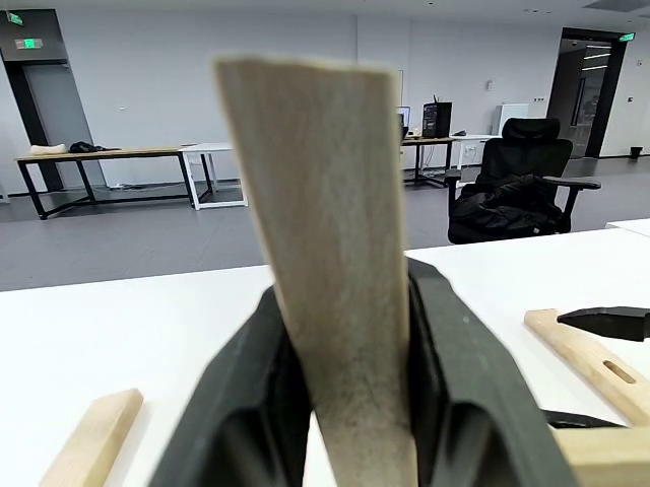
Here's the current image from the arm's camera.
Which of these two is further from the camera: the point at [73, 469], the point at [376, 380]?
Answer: point at [73, 469]
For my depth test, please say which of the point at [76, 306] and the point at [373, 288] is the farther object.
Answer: point at [76, 306]
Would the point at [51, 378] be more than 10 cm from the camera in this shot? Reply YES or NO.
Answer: YES
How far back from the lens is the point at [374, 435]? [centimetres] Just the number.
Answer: 7.1
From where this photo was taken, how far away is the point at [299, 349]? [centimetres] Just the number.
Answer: 6.2
